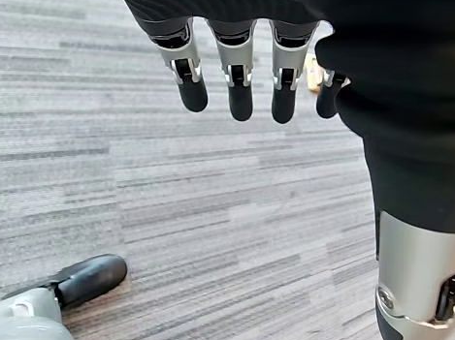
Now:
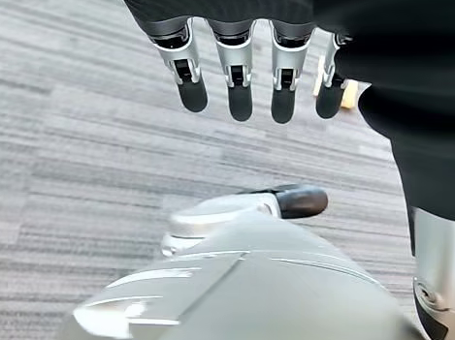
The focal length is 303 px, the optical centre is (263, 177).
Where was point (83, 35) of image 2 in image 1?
[114, 88]
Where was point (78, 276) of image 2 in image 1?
[188, 298]
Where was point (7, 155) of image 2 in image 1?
[94, 218]
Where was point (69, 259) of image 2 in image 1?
[177, 286]
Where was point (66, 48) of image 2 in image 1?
[105, 105]
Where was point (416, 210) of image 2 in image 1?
on the gripper
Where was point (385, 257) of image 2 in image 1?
hidden
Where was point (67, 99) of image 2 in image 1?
[124, 151]
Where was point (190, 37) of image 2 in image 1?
on the gripper
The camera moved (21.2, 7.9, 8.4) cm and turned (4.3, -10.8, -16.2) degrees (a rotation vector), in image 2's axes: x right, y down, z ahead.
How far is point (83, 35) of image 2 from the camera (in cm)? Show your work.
Same point in image 1: (114, 88)
Lens distortion: small
Corrected for the turn = (114, 88) rotated by (-4.3, 10.8, 16.2) degrees = (206, 90)
Disparity in x = 206 - 83 = 123 px
Pixels from centre = 206 - 263 = -57 px
Depth = (focal length * move right - pixels from centre * move ahead) / disparity = (303 * 21.2 - (-57) * 8.4) / 123 = (6423.6 - (-478.8)) / 123 = 6902.4 / 123 = 56.1 cm
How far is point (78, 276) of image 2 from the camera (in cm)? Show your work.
Same point in image 1: (188, 298)
Lens distortion: small
Corrected for the turn = (188, 298) rotated by (-4.3, 10.8, 16.2) degrees = (211, 302)
Disparity in x = 211 - 78 = 133 px
Pixels from centre = 211 - 263 = -52 px
Depth = (focal length * move right - pixels from centre * move ahead) / disparity = (303 * 21.2 - (-52) * 8.4) / 133 = (6423.6 - (-436.8)) / 133 = 6860.4 / 133 = 51.6 cm
